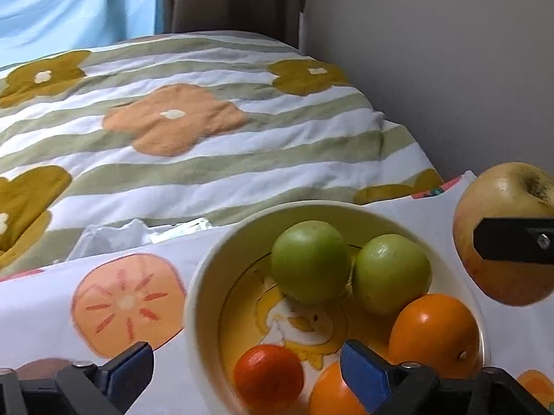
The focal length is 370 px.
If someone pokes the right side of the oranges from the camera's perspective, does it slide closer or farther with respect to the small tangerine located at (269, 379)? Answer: closer
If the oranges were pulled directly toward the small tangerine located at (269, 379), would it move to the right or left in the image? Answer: left
